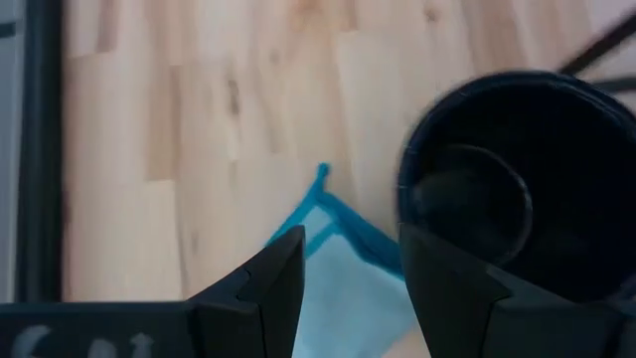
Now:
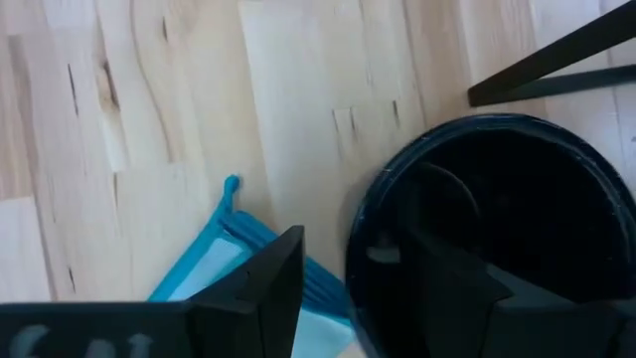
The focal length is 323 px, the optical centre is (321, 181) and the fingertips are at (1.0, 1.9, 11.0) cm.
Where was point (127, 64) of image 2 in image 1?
[248, 82]
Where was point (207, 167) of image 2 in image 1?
[302, 157]
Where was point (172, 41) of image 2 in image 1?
[281, 65]
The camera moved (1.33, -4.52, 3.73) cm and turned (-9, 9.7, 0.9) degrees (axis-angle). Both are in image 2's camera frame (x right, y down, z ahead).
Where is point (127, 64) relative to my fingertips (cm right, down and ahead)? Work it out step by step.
Same point in image 1: (248, 82)
Lens distortion: small
Without the rotation = (248, 82) rotated by (9, -9.7, -0.9) degrees = (178, 17)
Parallax in x = 178 - 127 = 51 px
Pixels from centre = 178 - 321 = -143 px
Depth = (focal length · move right - pixels from centre · move ahead) / parallax = (323 · 1.33 - (-143) · 3.73) / 51 = (429.59 - (-533.39)) / 51 = 962.98 / 51 = 18.9 cm
Right of the camera ≈ -11.5 cm
Down from the camera ≈ -7.0 cm
From the fingertips = (right, down, depth) - fingertips = (-11.5, -7.0, 18.9) - (1.0, 1.9, 11.0) = (-12.5, -8.9, 7.9) cm
Would closing now pinch that exact spot? no
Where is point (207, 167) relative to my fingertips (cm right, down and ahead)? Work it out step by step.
Same point in image 1: (302, 157)
Lens distortion: small
Without the rotation = (302, 157) rotated by (9, -9.7, -0.9) degrees = (244, 104)
Parallax in y = 104 - 167 = -63 px
Pixels from centre = 104 - 181 = -77 px
Depth = (focal length · move down - pixels from centre · move ahead) / parallax = (323 · (-4.52) - (-77) · 3.73) / (-63) = (-1459.96 - (-287.21)) / (-63) = -1172.75 / (-63) = 18.6 cm
Right of the camera = (x - centre x) · depth / focal length = (207 - 321) · 18.6 / 323 = -6.6 cm
Down from the camera = (y - centre y) · depth / focal length = (167 - 181) · 18.6 / 323 = -0.8 cm
From the fingertips = (right, down, depth) - fingertips = (-6.6, -0.8, 18.6) - (1.0, 1.9, 11.0) = (-7.6, -2.7, 7.6) cm
Would closing now pinch that exact spot? no
